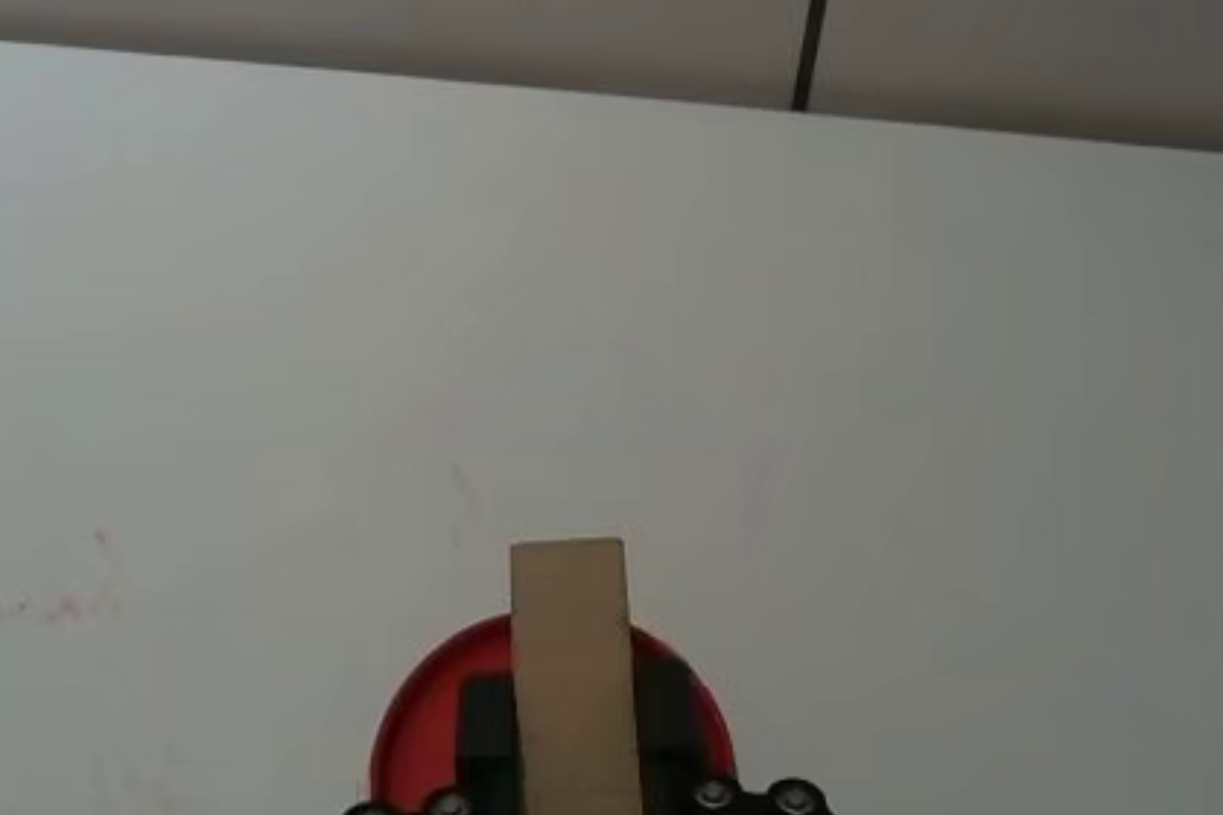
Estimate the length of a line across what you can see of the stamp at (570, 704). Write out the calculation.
True size ≈ 1.7 cm
Opposite edges: (517, 708), (633, 700)
Size in the image = √((633 − 517)² + (708 − 700)²) = 116 px
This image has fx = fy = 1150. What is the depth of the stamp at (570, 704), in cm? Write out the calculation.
Depth = focal length × true size ÷ size in the image = 1150 × 1.7 ÷ 116 = 16.9 cm
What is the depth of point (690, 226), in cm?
30.3
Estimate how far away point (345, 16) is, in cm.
35.8
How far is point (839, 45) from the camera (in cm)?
33.9
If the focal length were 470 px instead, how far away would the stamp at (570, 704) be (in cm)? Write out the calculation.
Depth = focal length × true size ÷ size in the image = 470 × 1.7 ÷ 116 = 6.9 cm
